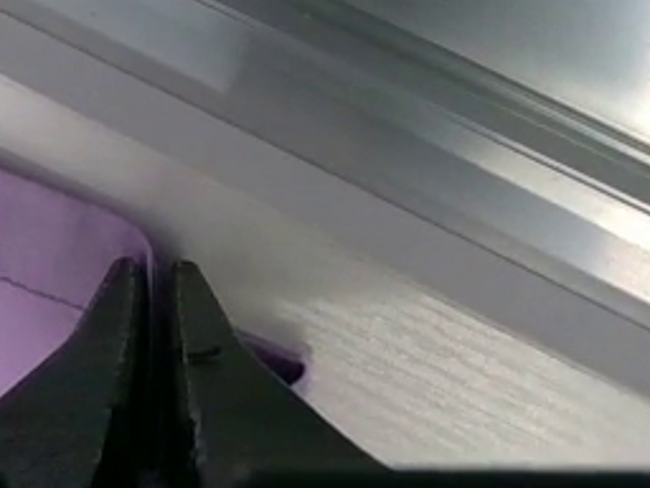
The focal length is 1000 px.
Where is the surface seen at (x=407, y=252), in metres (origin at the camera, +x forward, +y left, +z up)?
(0.150, -0.012, -0.001)

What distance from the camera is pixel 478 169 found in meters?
0.154

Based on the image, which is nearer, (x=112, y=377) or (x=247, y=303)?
(x=112, y=377)

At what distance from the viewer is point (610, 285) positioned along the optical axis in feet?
0.521

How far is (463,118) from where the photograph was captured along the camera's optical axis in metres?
0.151

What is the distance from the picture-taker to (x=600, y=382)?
0.149m

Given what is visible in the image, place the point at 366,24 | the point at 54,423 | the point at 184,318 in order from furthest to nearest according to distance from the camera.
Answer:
the point at 366,24 → the point at 184,318 → the point at 54,423

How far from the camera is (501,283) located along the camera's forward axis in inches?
6.04

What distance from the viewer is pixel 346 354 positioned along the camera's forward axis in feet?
0.509

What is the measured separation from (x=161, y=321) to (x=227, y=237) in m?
0.032

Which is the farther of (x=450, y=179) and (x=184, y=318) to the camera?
(x=450, y=179)

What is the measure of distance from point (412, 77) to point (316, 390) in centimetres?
5.1

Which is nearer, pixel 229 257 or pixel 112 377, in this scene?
pixel 112 377

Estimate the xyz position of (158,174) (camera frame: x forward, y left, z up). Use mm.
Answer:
(146, 25, 10)

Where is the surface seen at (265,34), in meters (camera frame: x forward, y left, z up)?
(0.149, 0.009, 0.032)

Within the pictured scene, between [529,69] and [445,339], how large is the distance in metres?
0.041

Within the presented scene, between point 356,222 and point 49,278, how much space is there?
0.049 metres

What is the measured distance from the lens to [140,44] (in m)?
0.152

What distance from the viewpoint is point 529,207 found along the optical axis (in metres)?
0.155

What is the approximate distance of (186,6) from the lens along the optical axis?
0.148m

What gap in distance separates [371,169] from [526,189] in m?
0.023

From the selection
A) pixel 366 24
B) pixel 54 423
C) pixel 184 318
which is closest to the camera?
pixel 54 423
